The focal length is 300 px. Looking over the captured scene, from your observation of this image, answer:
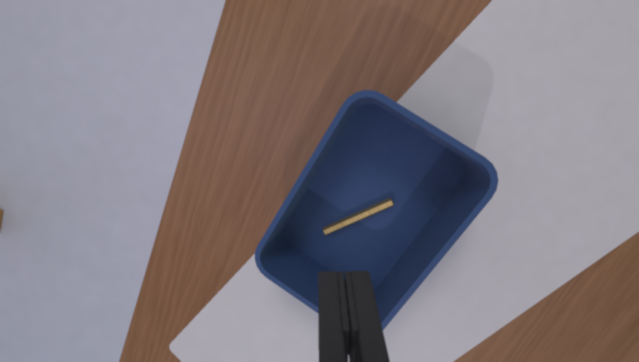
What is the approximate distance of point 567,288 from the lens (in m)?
0.271

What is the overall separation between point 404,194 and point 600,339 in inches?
8.73

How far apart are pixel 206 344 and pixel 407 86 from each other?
1.210ft

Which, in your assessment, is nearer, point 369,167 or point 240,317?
point 369,167

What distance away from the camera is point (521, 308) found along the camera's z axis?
28.1 cm

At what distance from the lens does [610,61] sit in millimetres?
234

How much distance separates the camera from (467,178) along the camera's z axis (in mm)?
253

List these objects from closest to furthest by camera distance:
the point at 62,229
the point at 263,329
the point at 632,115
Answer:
1. the point at 632,115
2. the point at 263,329
3. the point at 62,229

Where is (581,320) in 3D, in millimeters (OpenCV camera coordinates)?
(240, 128, 273)

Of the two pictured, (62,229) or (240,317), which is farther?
(62,229)

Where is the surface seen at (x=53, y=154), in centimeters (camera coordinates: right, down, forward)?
(-100.8, -10.1, 113.0)

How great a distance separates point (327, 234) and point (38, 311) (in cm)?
166.1

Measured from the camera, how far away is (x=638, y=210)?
0.248 metres

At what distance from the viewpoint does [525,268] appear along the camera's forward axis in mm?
274

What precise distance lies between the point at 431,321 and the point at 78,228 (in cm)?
137.2

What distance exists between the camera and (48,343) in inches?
52.01

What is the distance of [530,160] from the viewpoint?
0.845 feet
